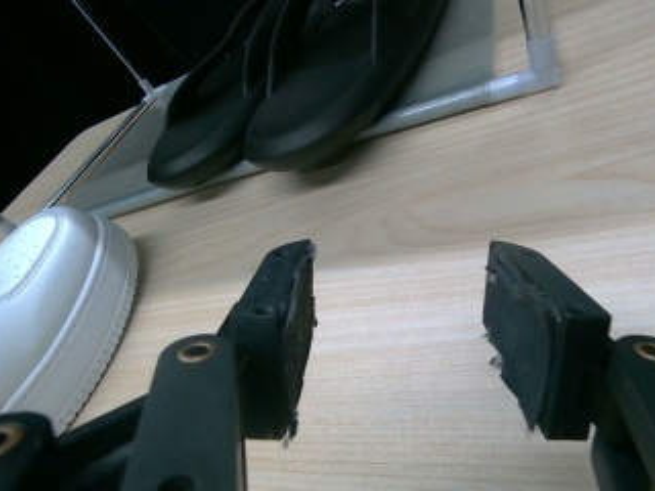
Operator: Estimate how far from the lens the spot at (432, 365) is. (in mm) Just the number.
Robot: 148
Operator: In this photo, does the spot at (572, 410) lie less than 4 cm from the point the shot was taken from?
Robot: no
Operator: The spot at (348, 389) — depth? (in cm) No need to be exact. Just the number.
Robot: 16
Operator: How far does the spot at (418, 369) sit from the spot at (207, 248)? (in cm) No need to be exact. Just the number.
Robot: 17
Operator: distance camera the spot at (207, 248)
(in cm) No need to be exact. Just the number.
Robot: 27
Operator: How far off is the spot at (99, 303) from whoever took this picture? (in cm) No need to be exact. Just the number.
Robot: 25
